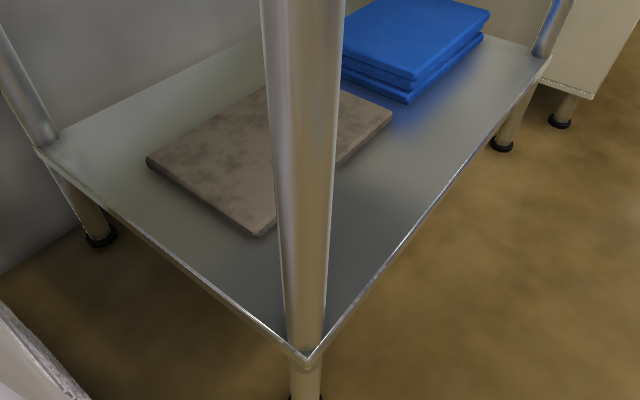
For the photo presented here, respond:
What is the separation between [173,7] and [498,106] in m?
0.576

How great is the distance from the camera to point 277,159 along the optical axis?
21.9 centimetres

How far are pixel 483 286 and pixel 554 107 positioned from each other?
637 mm

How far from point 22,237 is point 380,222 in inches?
23.76

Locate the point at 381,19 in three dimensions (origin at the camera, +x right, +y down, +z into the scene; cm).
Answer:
(11.1, -32.6, 74.3)

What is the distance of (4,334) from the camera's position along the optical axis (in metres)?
0.345

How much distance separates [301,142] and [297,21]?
6.0cm

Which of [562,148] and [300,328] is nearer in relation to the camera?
[300,328]

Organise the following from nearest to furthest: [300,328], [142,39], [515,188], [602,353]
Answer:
[300,328], [602,353], [142,39], [515,188]

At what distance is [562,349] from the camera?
62.1 cm

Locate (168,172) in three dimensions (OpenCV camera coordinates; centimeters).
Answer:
(-18.9, -3.4, 51.4)

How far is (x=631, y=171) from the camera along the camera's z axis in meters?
0.905

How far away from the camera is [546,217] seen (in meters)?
0.805

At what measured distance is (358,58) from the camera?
2.190 feet

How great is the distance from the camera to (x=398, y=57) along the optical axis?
0.647 meters

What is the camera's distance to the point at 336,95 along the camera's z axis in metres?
0.198

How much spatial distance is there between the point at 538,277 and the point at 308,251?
23.31 inches

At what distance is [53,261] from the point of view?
2.322 feet

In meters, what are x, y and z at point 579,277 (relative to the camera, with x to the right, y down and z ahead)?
(0.448, 0.134, 0.710)

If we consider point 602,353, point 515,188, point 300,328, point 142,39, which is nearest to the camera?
point 300,328

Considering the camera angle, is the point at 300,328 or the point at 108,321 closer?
the point at 300,328

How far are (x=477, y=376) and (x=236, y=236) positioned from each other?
40.2 centimetres
